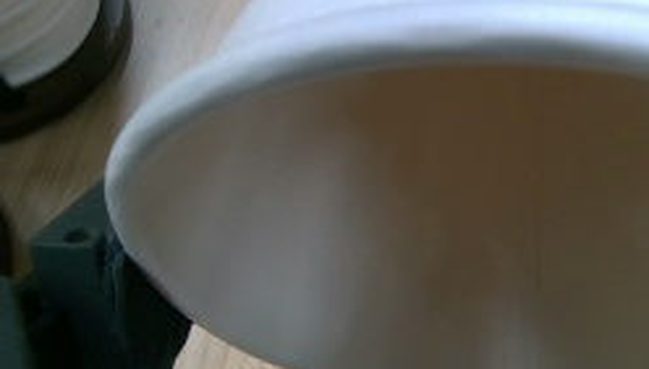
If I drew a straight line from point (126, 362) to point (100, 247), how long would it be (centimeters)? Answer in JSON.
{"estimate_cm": 1.5}

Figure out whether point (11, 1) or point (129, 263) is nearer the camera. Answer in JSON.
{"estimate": "point (129, 263)"}

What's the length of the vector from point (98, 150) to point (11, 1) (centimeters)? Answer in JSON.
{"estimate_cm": 5.5}

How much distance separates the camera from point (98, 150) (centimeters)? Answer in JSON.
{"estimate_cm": 20.7}

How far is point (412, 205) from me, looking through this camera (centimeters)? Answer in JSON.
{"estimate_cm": 10.5}

